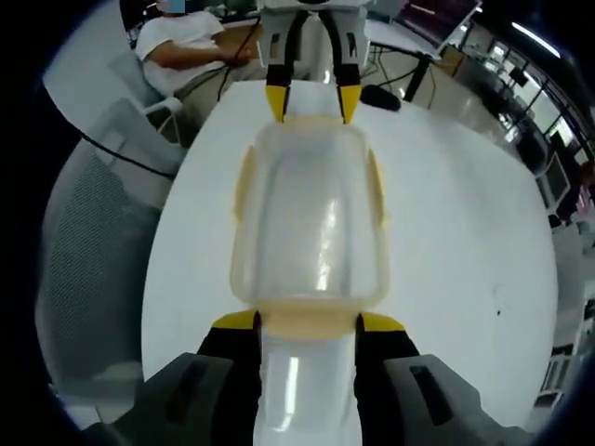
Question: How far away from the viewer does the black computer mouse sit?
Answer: Approx. 0.337 meters

